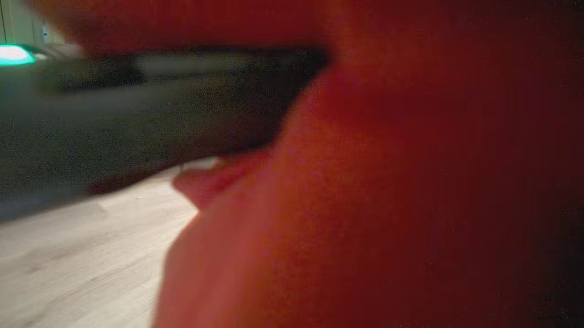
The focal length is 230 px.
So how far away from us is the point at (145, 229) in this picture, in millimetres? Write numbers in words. seven hundred seventeen millimetres
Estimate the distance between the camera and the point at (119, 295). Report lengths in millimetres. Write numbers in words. six hundred four millimetres
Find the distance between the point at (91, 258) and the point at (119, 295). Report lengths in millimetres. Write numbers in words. one hundred fifty-one millimetres
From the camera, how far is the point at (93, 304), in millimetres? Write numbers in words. five hundred seventy-six millimetres
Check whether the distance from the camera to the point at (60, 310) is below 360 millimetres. no
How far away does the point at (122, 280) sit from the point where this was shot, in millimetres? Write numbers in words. six hundred thirty-three millimetres
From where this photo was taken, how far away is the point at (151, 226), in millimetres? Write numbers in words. seven hundred nineteen millimetres
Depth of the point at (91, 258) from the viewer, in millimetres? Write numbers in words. six hundred forty-nine millimetres
